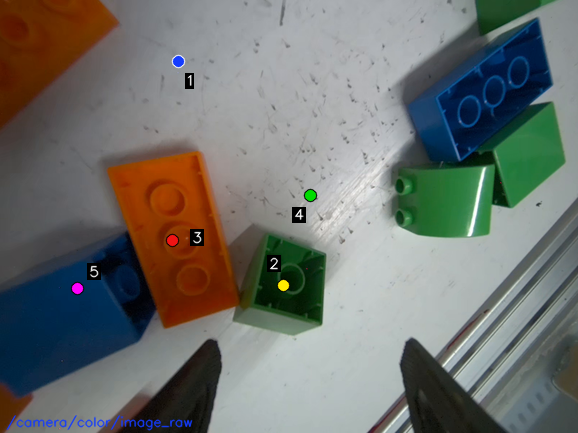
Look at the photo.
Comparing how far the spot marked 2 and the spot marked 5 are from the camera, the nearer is the spot marked 5.
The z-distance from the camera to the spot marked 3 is 0.10 m.
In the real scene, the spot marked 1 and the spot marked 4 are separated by 0.08 m, point to point.
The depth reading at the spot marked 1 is 0.10 m.
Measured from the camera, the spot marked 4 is 0.12 m away.
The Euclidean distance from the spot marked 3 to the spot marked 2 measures 0.05 m.
